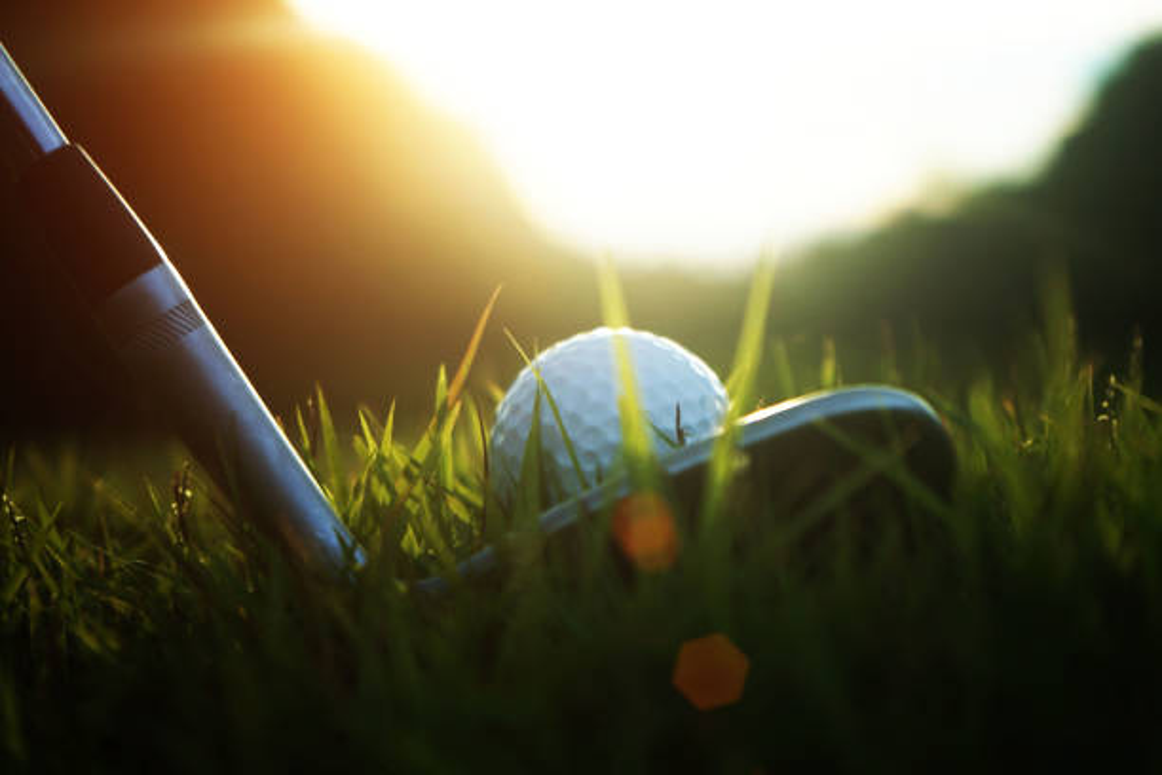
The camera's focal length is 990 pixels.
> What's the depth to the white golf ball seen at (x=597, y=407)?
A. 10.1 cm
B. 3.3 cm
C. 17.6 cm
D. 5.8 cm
C
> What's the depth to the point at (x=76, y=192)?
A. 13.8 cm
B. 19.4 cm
A
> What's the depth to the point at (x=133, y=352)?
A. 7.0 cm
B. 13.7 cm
B
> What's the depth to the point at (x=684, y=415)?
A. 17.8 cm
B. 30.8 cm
A
